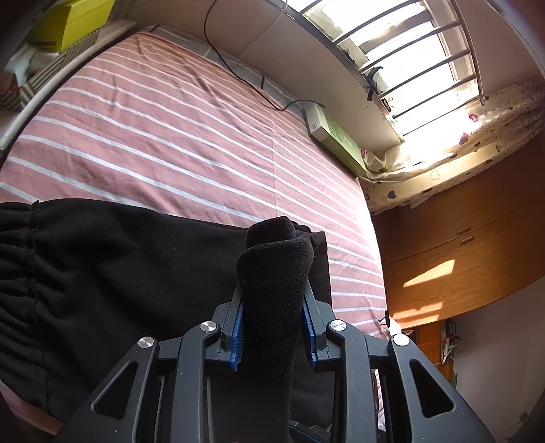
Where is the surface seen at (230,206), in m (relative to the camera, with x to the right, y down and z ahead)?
(-0.050, -0.031, 0.253)

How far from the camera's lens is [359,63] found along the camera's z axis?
0.485 m

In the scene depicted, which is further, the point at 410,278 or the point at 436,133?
the point at 410,278

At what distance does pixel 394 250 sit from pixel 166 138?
49.19 inches

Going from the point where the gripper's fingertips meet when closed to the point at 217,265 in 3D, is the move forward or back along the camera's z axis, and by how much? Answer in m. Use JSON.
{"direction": "forward", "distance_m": 0.064}

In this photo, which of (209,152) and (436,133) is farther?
(436,133)

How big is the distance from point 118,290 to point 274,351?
12.0 centimetres

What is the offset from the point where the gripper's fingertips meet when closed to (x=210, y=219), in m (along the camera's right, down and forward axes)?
(-0.069, -0.048, 0.098)

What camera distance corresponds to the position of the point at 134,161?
18.1cm

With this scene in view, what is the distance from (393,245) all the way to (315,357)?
1258mm

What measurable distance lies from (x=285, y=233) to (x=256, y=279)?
0.030m

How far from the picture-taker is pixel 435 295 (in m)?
0.846

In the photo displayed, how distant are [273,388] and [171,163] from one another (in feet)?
0.769

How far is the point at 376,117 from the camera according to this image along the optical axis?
2.181 feet

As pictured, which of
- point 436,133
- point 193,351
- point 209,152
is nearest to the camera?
point 193,351

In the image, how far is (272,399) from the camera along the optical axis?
0.084m

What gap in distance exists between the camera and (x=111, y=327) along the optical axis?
0.345ft

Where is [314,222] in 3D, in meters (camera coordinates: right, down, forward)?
(0.076, -0.016, 0.367)

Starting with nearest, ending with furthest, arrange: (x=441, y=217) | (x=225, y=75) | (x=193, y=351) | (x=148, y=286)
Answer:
(x=193, y=351) → (x=148, y=286) → (x=225, y=75) → (x=441, y=217)

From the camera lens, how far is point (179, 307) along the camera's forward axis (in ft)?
0.498

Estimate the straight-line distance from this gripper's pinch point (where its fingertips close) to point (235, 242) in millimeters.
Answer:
102

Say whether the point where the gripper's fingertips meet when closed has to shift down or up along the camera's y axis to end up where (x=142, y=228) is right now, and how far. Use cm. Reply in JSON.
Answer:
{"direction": "up", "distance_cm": 3.7}

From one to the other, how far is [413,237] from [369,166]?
55.3 cm

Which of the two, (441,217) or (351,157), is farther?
(441,217)

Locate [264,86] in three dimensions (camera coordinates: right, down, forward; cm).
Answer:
(-1.8, -37.6, 45.1)

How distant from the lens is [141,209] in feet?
0.507

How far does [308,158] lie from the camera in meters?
0.446
